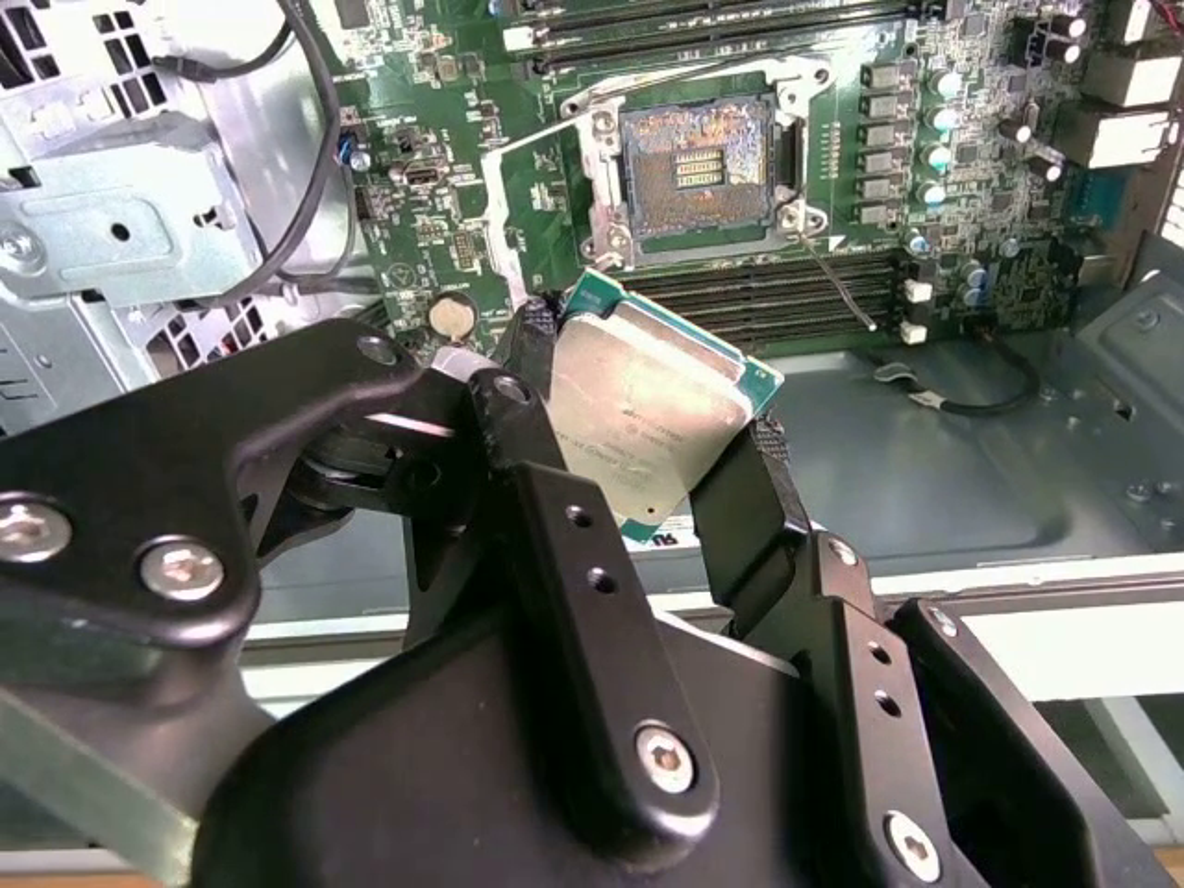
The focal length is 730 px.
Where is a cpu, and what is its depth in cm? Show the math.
Pixel: (648, 417)
Opposite edges: (555, 318), (713, 463)
Apparent size = sqrt((713 - 555)**2 + (463 - 318)**2) = 214 px
Real size ~ 4.3 cm
Depth = focal length * real size / apparent size = 730 * 4.3 / 214 = 14.7 cm
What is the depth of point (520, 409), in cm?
11.3
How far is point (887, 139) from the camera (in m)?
0.280
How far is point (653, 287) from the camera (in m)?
0.321
